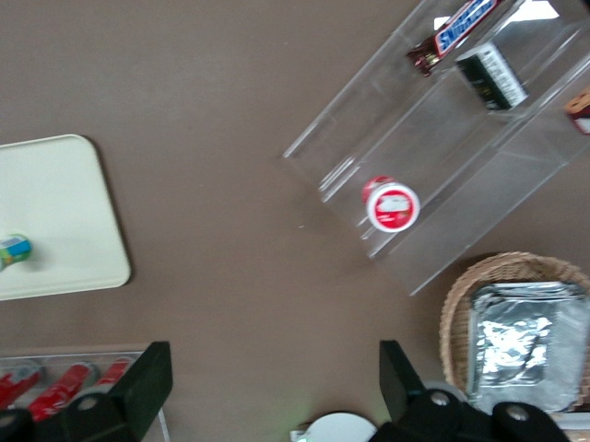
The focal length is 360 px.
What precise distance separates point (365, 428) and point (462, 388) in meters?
0.194

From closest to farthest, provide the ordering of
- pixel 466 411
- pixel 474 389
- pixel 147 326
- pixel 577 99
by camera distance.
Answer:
pixel 466 411 → pixel 577 99 → pixel 474 389 → pixel 147 326

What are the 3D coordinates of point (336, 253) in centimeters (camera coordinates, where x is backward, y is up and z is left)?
(-59.6, -5.4, -6.3)

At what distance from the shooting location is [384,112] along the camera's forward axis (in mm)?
529

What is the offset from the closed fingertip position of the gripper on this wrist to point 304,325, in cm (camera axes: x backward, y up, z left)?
(-48.2, -13.3, -1.9)

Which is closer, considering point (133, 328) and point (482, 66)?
point (482, 66)

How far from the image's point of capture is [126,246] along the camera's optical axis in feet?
2.014

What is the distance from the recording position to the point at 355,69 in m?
0.516

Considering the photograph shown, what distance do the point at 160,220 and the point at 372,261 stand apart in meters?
0.364

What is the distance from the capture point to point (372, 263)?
1.962 ft

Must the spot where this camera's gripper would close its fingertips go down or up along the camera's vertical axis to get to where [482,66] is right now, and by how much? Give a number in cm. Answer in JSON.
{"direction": "up", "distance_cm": 21.9}

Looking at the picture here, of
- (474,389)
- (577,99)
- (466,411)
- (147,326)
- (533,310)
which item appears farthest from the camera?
(147,326)

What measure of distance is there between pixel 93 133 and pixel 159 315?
33.3 cm

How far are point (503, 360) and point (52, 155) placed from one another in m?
0.783

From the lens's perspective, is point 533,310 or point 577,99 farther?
point 533,310

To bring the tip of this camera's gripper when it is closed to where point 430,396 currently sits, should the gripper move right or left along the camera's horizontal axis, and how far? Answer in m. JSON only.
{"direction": "right", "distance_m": 0.045}

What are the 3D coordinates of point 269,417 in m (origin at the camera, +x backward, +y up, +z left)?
(-0.696, -0.388, 0.058)

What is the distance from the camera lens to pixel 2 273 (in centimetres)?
64.1

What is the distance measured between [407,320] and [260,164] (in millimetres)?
370

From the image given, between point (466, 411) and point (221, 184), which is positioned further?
point (221, 184)

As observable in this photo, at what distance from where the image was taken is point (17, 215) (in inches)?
23.95

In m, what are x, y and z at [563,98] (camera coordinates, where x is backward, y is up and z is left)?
(-0.377, 0.133, -0.283)

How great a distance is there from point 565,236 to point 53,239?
86.2 cm

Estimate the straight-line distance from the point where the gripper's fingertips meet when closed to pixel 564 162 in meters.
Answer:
0.408

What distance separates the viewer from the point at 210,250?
60.7 centimetres

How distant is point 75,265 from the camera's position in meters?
0.628

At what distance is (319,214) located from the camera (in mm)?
579
